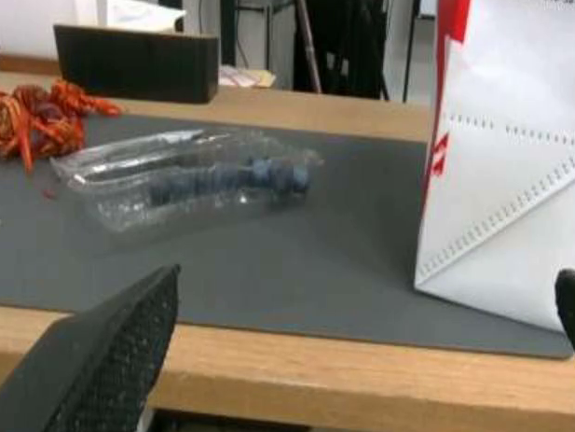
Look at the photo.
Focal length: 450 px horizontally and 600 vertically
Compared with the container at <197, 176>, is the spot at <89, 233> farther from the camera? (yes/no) no
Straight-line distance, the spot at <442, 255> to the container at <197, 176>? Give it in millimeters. Estimated: 239mm.
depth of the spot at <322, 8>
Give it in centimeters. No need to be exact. Looks like 287cm.
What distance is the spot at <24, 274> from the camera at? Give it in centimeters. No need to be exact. I'd estimate 33cm.
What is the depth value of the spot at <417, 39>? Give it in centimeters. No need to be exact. 287cm from the camera.
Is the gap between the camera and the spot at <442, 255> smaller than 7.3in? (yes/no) no
